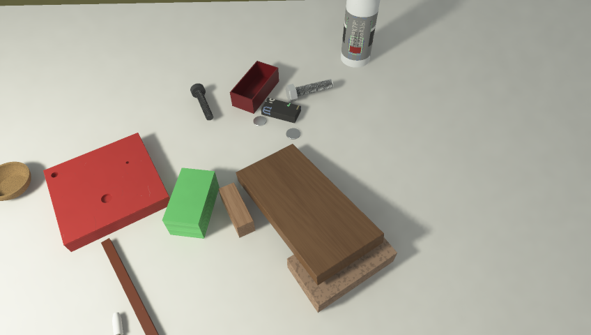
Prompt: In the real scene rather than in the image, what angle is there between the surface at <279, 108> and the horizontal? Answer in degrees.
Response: 0 degrees

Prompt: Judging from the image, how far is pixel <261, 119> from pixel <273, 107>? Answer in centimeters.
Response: 2.8 centimeters

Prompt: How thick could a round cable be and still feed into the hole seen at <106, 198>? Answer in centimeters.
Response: 1.4 centimeters

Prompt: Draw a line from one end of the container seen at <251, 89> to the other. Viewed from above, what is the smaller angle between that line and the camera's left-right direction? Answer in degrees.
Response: 64 degrees

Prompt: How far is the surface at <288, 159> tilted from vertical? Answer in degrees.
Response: 80 degrees

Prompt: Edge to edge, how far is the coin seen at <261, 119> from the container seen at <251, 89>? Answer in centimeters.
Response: 0.9 centimeters

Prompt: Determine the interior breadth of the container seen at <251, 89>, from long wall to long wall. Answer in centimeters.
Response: 3.7 centimeters

